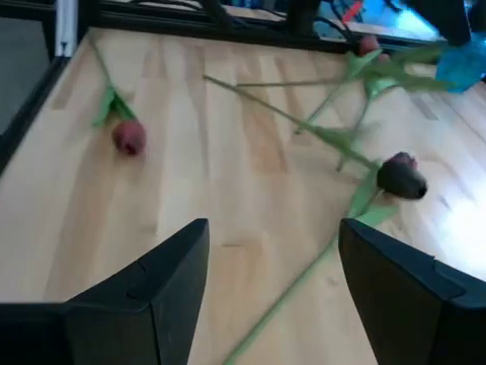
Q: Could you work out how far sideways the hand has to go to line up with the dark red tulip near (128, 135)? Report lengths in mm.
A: Roughly 129 mm left for the dark red tulip near (128, 135).
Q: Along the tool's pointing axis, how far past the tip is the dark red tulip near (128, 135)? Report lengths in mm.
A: Approximately 214 mm.
